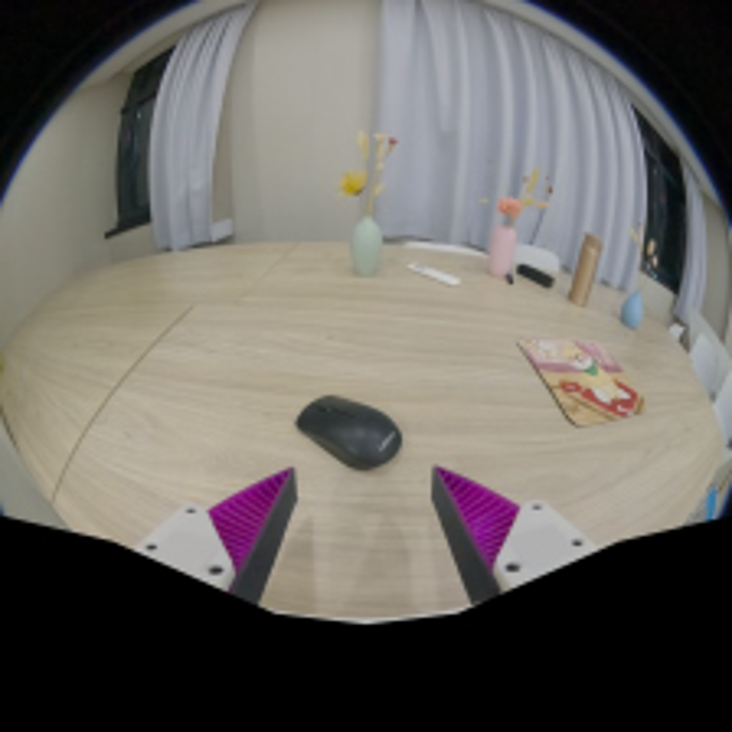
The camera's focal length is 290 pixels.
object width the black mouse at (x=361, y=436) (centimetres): 5.3
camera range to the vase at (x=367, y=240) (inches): 22.5
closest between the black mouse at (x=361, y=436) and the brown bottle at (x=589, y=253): black mouse
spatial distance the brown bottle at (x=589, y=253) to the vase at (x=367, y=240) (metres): 0.599
